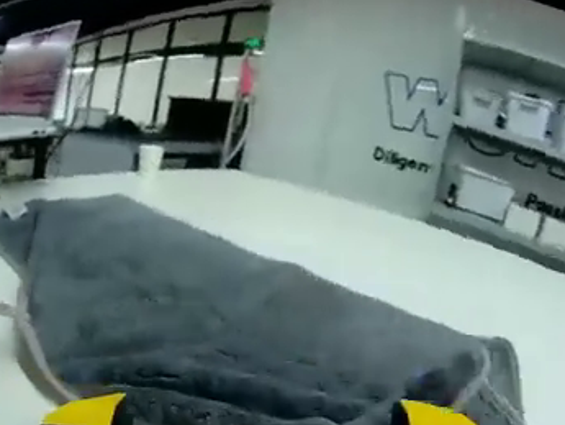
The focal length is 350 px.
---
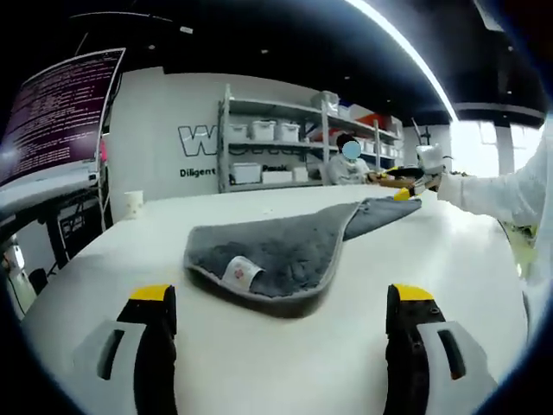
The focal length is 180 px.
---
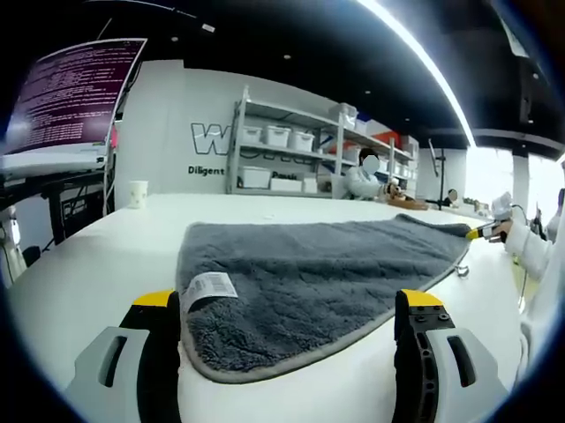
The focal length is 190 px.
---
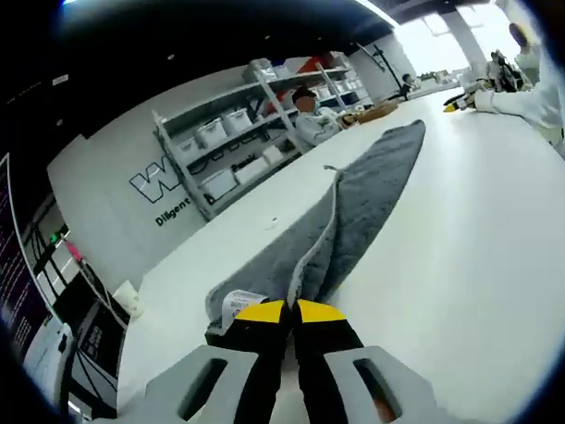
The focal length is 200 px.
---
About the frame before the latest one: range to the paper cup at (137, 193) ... 0.44 meters
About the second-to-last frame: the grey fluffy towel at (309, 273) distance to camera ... 0.19 meters
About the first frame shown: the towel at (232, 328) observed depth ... 0.28 meters
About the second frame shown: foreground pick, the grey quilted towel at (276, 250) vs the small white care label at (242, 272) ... the small white care label
